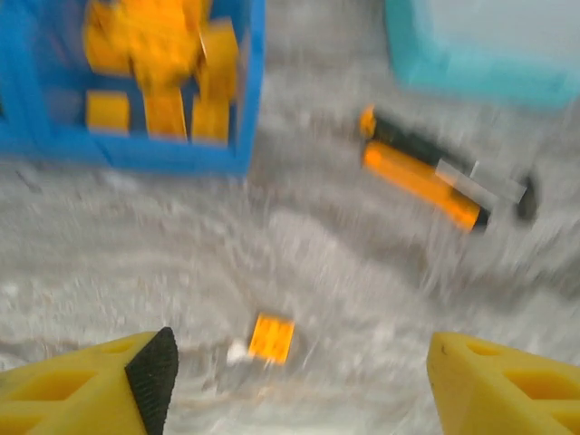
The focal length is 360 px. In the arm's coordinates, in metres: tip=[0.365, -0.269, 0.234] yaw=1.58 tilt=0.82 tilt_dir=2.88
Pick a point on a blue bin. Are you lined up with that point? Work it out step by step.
Blue bin: pixel (47, 77)
Spot straight below the gripper: (228, 345)
Gap right in the picture: about -0.138 m
Gap up in the picture: about 0.171 m
Picture right, in the arm's axes = (cos(yaw), sin(yaw)) = (cos(1.58), sin(1.58)) = (-0.009, 1.000)
Picture up, in the arm's axes = (-sin(yaw), cos(yaw)) = (-1.000, -0.009)
Move = gap right * picture right + gap up * picture up = -0.138 * (-0.009, 1.000) + 0.171 * (-1.000, -0.009) = (-0.170, -0.140) m
New position = tip + move = (0.365, -0.269) + (-0.170, -0.140) = (0.195, -0.409) m
Length of the move = sqrt((-0.170)^2 + (-0.140)^2) = 0.220 m
Lined up (within 0.02 m)? 0.220 >= 0.02, so no
